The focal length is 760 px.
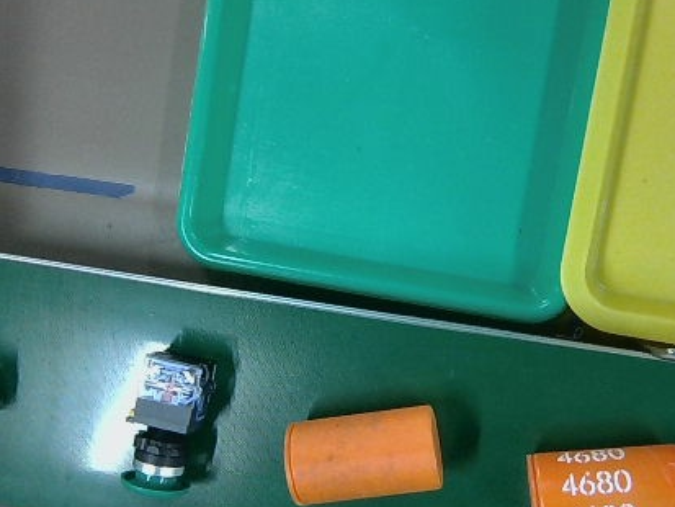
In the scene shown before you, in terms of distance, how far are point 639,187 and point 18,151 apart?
0.409 metres

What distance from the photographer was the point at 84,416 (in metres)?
0.452

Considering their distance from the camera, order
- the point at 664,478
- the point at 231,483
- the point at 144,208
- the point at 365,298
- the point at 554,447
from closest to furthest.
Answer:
the point at 664,478 < the point at 554,447 < the point at 231,483 < the point at 365,298 < the point at 144,208

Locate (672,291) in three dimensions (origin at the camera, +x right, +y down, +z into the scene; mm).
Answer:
(210, 24, 462)

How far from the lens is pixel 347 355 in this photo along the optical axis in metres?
0.429

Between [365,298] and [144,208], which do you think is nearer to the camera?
[365,298]

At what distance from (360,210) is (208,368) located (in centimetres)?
14.2

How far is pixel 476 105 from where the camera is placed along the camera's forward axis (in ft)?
1.579

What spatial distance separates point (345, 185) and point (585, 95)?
159 mm

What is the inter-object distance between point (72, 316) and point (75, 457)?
0.274ft

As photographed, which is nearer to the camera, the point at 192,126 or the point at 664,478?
the point at 664,478

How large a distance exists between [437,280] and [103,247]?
0.227 m

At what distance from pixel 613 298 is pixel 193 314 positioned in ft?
0.828

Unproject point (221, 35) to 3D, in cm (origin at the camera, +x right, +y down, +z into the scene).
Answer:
(-7.1, -13.5, 48.9)

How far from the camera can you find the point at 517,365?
41.4 centimetres

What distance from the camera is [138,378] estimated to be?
1.469 ft

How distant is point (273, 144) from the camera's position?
0.502m

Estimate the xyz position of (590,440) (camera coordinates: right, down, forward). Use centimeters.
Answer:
(14.1, 10.4, 40.9)

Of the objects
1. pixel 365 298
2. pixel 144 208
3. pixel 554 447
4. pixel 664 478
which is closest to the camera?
pixel 664 478

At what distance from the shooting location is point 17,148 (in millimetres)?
537

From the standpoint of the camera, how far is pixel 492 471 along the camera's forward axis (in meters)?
0.418

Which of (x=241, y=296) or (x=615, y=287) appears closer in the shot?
(x=241, y=296)

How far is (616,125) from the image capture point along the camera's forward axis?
0.453 m
